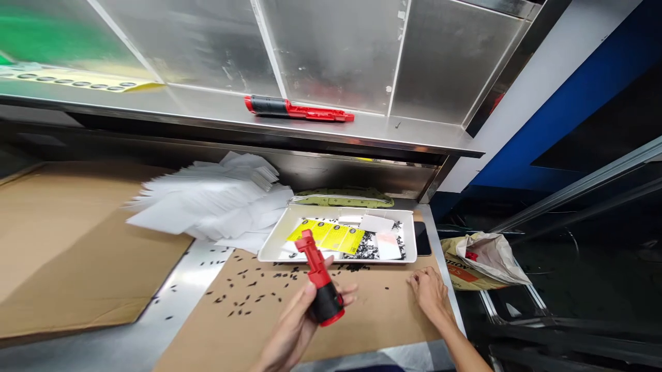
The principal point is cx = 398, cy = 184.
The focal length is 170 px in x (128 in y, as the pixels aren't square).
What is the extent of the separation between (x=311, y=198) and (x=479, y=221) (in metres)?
1.41

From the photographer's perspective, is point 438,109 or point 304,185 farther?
point 304,185

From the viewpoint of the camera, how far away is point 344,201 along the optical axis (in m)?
0.50

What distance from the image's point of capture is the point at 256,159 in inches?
19.48

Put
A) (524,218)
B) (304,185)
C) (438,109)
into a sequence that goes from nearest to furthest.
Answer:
(438,109) → (304,185) → (524,218)

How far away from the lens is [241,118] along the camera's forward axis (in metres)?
0.29

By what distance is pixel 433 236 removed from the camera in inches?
22.89

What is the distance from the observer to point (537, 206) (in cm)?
70.1

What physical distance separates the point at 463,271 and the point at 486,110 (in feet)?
3.19

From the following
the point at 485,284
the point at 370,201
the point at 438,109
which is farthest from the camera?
the point at 485,284

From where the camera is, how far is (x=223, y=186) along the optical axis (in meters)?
0.40

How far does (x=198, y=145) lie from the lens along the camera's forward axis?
0.47 m

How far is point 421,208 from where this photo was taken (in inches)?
26.89

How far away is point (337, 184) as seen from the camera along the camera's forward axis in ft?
2.06

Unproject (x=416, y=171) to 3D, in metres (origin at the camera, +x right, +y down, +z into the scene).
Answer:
(0.063, -0.059, 0.582)

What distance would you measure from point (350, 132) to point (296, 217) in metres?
0.45

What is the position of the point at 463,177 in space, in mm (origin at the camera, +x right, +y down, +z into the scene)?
(235, -36, 607)

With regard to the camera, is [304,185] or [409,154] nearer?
[409,154]

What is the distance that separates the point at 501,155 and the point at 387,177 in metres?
0.39

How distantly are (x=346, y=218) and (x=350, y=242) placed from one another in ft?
0.33

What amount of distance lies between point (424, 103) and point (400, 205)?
47.8 centimetres

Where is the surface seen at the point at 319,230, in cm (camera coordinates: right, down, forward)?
(-23.7, 18.1, 50.9)

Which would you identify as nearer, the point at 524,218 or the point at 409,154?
the point at 409,154
